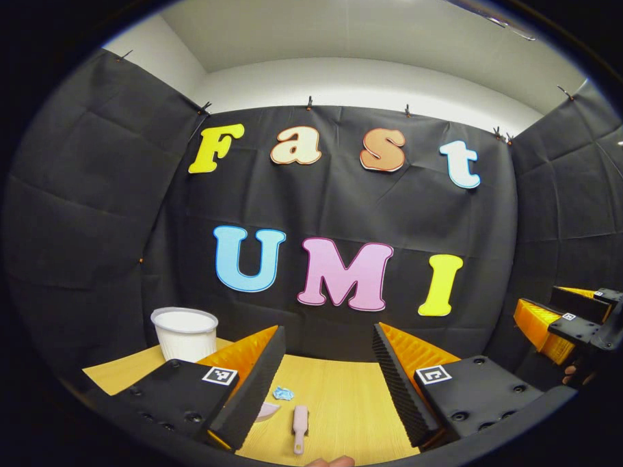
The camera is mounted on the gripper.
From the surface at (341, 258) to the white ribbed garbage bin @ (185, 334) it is 651 mm.
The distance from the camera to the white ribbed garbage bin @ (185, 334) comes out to 513 mm.
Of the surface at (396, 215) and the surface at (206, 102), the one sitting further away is the surface at (206, 102).
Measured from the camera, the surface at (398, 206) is 859 mm away.
